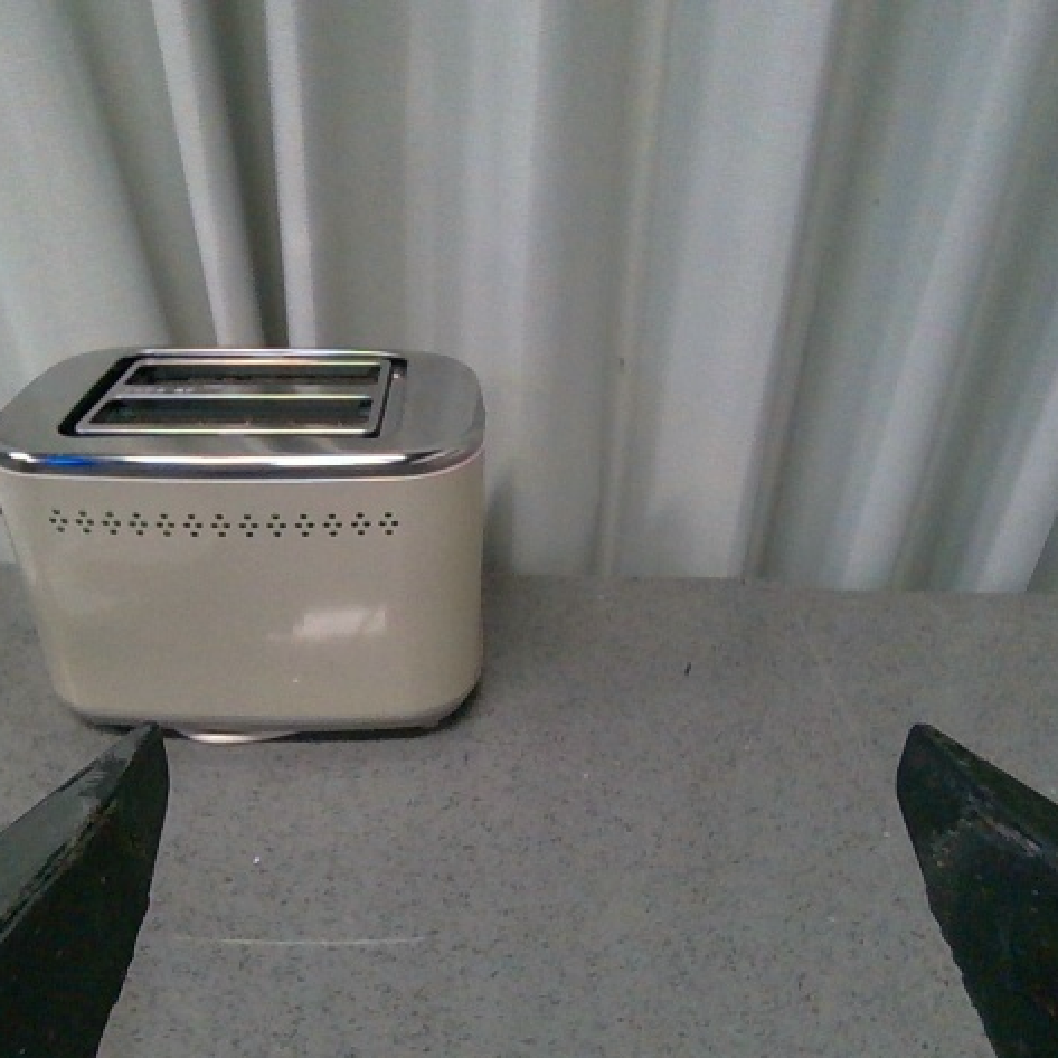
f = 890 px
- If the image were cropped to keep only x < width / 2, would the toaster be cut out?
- no
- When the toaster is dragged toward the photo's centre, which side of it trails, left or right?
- left
